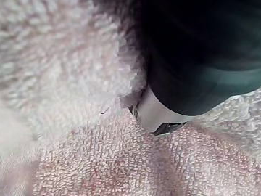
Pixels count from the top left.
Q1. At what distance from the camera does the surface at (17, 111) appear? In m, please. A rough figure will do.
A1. 0.09 metres

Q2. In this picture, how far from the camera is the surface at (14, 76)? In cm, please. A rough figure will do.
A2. 8 centimetres

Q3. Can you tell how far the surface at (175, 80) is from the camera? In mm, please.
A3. 68 millimetres

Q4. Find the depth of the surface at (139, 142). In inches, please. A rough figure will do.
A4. 5 inches

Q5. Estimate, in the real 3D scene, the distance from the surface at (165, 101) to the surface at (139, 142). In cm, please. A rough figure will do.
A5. 7 centimetres

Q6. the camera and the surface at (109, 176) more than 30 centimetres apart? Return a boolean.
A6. false

